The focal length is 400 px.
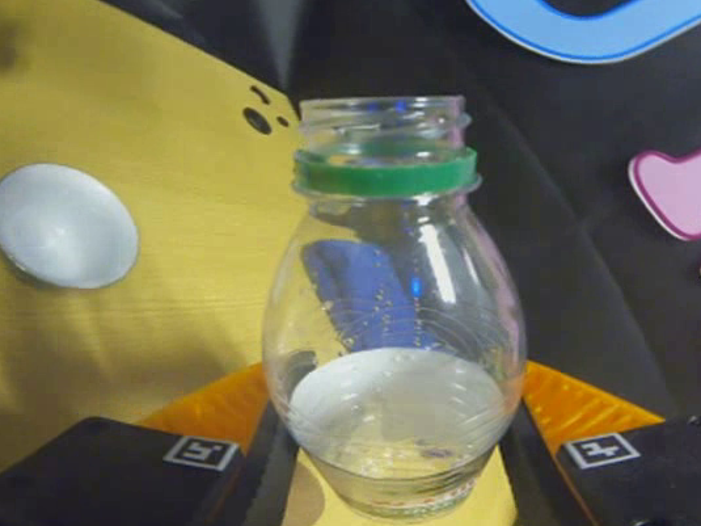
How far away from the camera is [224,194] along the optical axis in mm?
385

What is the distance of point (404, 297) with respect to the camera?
3.22 inches

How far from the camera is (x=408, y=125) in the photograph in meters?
0.073

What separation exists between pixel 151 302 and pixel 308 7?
0.546m

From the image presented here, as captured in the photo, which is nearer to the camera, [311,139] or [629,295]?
[311,139]

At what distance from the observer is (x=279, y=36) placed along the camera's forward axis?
0.552m

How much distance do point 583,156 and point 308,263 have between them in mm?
392

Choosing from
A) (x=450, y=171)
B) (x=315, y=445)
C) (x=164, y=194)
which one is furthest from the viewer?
(x=164, y=194)

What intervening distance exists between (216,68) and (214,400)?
587 mm

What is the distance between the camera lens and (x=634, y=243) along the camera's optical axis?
33.9 cm

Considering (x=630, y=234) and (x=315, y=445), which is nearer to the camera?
(x=315, y=445)

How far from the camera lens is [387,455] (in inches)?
3.54

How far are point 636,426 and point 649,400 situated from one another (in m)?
0.418

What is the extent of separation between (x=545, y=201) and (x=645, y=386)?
0.950 feet

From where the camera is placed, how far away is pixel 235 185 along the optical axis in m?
0.411

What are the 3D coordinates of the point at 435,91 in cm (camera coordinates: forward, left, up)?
(44.4, -10.3, 24.1)

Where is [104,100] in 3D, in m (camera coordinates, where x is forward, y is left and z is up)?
(0.308, 0.261, 0.176)

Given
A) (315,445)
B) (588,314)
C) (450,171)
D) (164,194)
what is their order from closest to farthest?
1. (450,171)
2. (315,445)
3. (164,194)
4. (588,314)

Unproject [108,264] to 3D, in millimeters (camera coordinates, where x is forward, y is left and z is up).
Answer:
(211, 152, -5)

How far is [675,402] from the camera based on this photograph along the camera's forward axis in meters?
0.319

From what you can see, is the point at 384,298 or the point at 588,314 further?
the point at 588,314

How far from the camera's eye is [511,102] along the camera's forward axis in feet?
1.282

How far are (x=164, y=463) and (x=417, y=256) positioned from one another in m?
0.080
